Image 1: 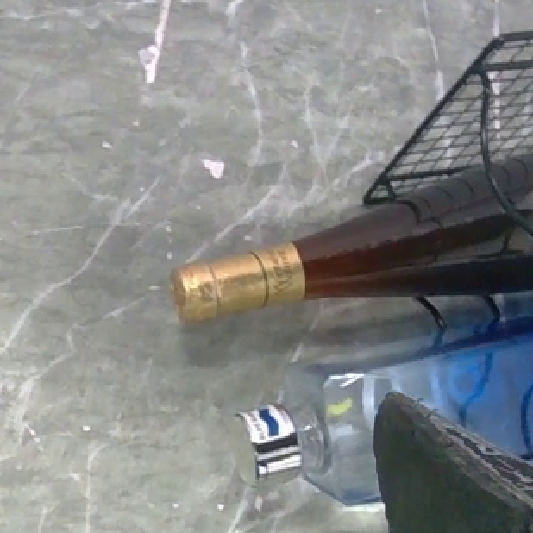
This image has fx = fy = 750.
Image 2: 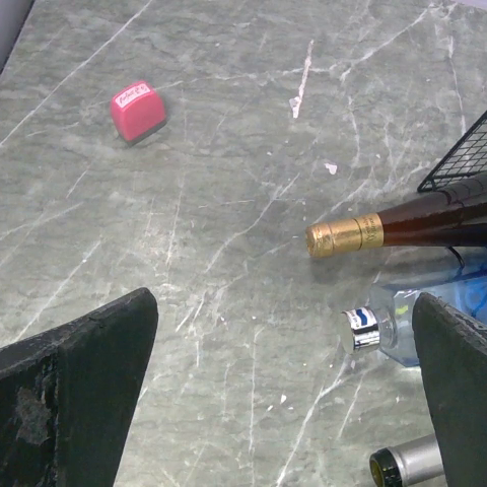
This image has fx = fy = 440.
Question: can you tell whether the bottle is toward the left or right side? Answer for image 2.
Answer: right

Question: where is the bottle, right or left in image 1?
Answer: right

